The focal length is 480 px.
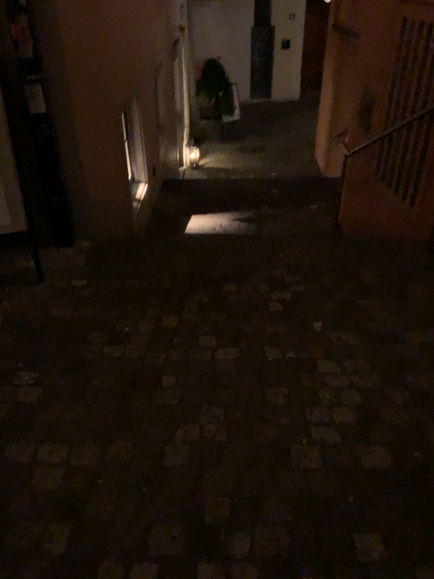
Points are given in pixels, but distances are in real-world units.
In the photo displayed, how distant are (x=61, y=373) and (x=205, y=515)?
896mm

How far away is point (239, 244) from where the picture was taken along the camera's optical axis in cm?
318

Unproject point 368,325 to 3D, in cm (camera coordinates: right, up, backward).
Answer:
(72, -20, -226)

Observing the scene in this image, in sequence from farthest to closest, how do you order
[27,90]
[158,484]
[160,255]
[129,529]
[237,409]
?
1. [160,255]
2. [27,90]
3. [237,409]
4. [158,484]
5. [129,529]

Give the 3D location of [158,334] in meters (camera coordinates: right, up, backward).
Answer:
(-0.27, -0.24, -2.23)

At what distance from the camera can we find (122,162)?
381 centimetres

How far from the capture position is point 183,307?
96.4 inches

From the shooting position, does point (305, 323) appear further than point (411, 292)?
No

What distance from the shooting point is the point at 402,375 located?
1915 mm

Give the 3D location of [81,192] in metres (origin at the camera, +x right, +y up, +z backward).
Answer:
(-0.85, 0.58, -3.03)

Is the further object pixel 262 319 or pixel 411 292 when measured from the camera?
pixel 411 292

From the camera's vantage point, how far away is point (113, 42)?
3.74 m

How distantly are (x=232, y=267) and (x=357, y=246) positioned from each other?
886mm

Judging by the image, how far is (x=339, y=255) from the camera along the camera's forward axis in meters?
3.00

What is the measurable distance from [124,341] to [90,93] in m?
1.73

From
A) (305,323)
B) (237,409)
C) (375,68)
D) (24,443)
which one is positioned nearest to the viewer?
(24,443)

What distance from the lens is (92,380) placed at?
6.33 feet

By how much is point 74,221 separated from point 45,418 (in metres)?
1.66

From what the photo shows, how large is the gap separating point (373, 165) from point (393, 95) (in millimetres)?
598

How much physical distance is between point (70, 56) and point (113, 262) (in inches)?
47.5

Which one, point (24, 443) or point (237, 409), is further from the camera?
point (237, 409)

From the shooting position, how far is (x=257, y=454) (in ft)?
5.14

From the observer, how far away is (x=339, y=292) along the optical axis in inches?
102
